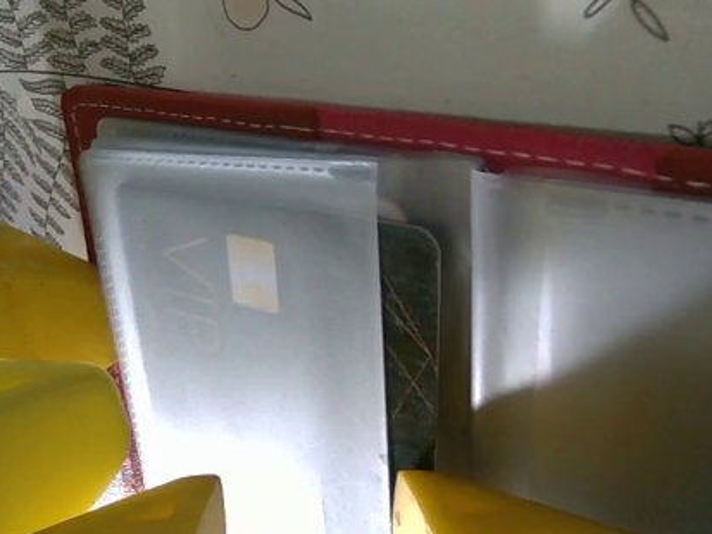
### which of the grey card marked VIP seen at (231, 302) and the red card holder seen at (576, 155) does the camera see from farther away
grey card marked VIP

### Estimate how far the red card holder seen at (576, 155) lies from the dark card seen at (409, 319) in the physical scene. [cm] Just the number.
2.8

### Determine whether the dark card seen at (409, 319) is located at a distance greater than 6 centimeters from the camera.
yes

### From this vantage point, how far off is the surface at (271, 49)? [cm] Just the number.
9.2

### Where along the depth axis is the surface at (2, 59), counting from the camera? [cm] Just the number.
13.2

